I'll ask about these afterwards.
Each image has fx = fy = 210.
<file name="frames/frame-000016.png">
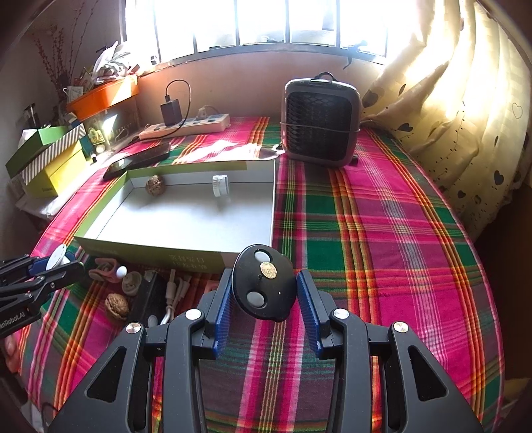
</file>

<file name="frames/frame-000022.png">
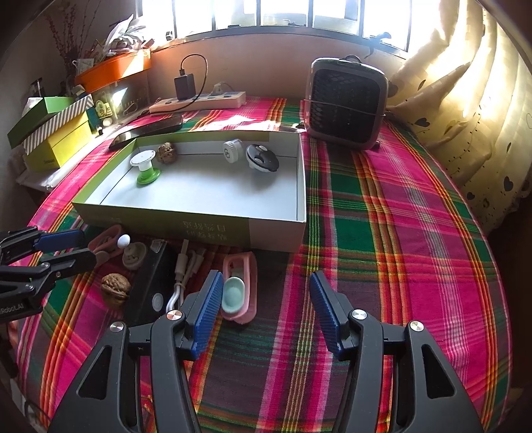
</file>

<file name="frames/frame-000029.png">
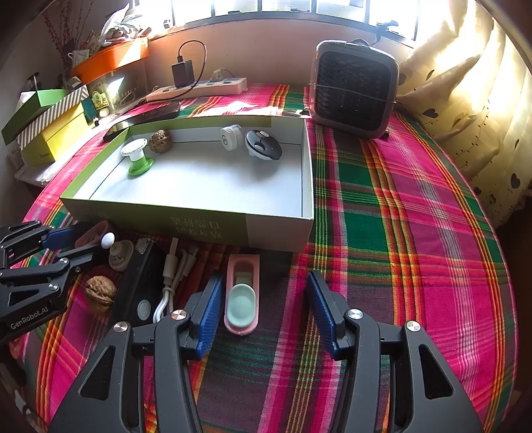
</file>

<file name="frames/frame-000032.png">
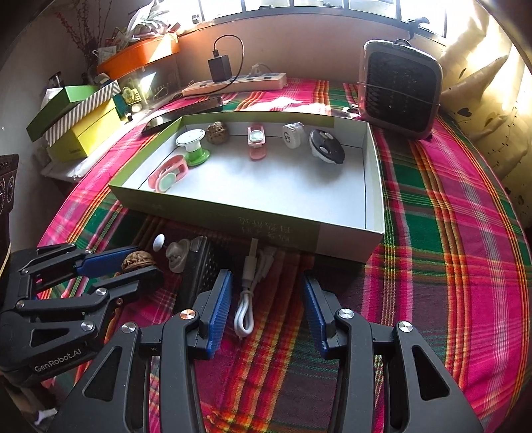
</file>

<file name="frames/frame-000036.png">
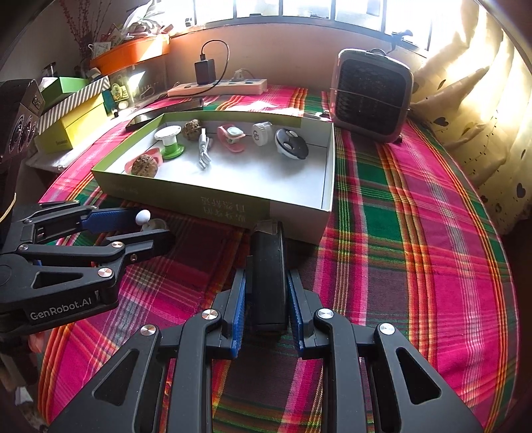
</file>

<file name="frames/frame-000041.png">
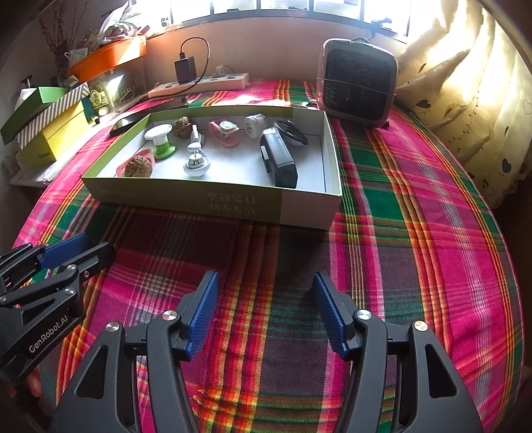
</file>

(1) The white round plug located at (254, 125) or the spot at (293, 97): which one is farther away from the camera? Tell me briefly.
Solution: The spot at (293, 97) is more distant.
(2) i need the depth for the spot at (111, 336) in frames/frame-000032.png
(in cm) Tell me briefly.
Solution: The spot at (111, 336) in frames/frame-000032.png sits about 10.8 cm away.
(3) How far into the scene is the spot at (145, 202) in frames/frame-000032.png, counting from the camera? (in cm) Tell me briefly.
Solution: It's about 15.8 cm away.
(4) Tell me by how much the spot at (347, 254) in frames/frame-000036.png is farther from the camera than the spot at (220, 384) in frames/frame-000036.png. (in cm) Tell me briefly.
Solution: The spot at (347, 254) in frames/frame-000036.png is 5.4 cm farther back.
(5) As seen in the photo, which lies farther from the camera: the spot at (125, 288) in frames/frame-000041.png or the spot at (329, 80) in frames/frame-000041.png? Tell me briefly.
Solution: The spot at (329, 80) in frames/frame-000041.png is deeper.
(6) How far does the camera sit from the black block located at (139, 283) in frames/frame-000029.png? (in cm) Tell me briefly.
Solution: Looks like 9.7 cm.
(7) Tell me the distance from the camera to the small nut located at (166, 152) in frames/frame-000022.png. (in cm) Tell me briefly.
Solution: 22.8 cm or so.
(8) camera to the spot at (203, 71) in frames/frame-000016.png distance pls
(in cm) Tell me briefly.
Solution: The spot at (203, 71) in frames/frame-000016.png sits about 46.7 cm away.
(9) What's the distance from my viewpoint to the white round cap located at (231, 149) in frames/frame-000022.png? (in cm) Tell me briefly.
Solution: Estimated at 22.0 cm.
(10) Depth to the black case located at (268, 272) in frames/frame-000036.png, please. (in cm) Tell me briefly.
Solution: I'd estimate 10.3 cm.
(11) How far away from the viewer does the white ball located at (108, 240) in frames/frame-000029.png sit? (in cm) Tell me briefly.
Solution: I'd say 10.8 cm.
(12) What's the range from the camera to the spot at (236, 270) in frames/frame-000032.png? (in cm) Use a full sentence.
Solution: The camera is 13.7 cm from the spot at (236, 270) in frames/frame-000032.png.
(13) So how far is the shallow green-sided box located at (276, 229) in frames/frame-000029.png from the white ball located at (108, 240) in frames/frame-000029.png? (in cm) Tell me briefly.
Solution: Around 11.2 cm, point to point.
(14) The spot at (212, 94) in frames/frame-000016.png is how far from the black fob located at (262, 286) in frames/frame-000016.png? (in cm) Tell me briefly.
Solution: The distance is about 60.8 cm.
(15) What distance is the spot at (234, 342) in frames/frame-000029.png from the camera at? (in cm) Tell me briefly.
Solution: 10.3 cm from the camera.
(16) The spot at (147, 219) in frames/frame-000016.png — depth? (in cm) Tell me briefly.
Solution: The spot at (147, 219) in frames/frame-000016.png sits about 23.3 cm away.
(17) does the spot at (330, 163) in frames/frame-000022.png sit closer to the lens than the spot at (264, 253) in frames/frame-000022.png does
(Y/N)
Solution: N
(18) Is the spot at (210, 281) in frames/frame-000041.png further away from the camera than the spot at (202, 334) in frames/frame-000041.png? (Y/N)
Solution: Y
